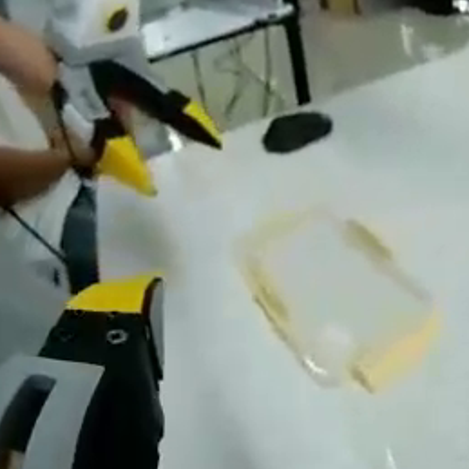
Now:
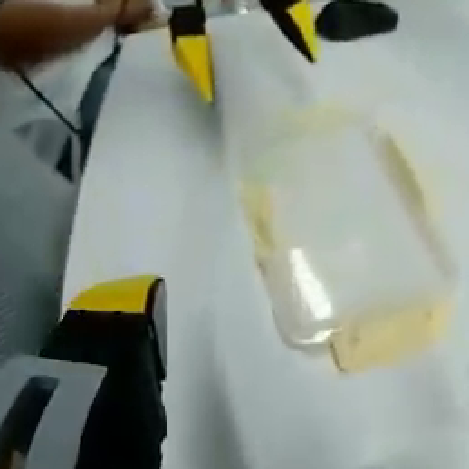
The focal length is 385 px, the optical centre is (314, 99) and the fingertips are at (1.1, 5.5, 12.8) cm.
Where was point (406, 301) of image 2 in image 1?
[397, 331]
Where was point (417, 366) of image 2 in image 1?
[416, 384]
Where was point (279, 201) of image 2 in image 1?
[278, 285]
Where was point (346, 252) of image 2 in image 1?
[341, 308]
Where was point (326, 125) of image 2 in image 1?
[296, 223]
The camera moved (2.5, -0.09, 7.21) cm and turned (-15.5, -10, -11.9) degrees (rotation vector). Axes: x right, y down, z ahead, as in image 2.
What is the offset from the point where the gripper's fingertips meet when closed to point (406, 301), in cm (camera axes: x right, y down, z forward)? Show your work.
In image 1: (397, 331)
Lens distortion: too large to triangulate
Estimated depth ≈ 19.2 cm
Right of the camera ≈ 5.2 cm
Down from the camera ≈ 11.4 cm
From the fingertips = (right, down, depth) − fingertips = (5.2, 11.4, 19.2) − (1.1, 5.5, 12.8) = (4.1, 5.9, 6.4) cm
Between the fingers? no
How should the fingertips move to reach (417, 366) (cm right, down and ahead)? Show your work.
In image 1: (416, 384)
Lens distortion: too large to triangulate
Estimated depth ≈ 16.0 cm
Right of the camera ≈ 5.3 cm
Down from the camera ≈ 13.9 cm
From the fingertips = (right, down, depth) − fingertips = (5.3, 13.9, 16.0) − (1.1, 5.5, 12.8) = (4.2, 8.4, 3.2) cm
Between the fingers? no
